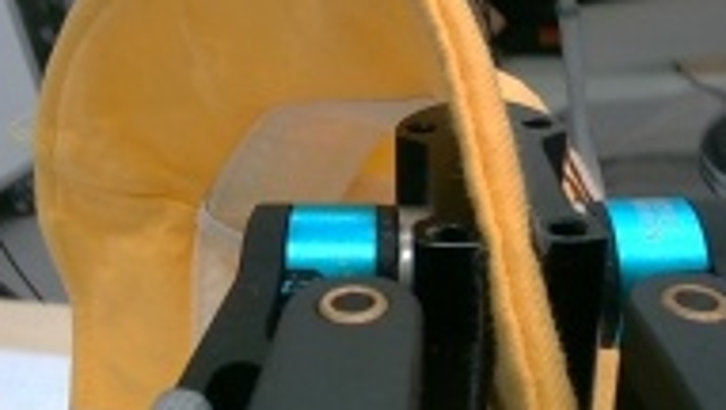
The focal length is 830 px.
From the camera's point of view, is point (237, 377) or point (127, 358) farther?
point (127, 358)

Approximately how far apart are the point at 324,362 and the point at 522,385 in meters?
0.023

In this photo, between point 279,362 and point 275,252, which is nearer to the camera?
point 279,362

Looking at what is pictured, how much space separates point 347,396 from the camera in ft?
0.204

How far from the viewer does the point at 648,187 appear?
1870 millimetres

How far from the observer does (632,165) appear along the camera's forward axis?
6.506ft

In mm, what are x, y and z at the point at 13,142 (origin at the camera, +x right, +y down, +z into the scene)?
(-1032, -187, 2464)

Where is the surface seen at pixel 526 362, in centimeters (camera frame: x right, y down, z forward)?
(1.6, 1.5, 7.9)

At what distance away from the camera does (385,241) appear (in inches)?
3.45

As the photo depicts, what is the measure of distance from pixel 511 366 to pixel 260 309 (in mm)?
25

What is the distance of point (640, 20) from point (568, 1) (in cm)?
18.3

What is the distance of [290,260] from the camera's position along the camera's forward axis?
0.088m

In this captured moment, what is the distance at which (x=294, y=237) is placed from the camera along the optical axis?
0.089 meters

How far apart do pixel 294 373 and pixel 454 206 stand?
36 millimetres

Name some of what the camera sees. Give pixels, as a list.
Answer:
- hat [229, 47]

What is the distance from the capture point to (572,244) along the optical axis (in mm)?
82

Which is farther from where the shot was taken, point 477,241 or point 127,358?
point 127,358

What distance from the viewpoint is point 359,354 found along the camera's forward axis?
0.219ft
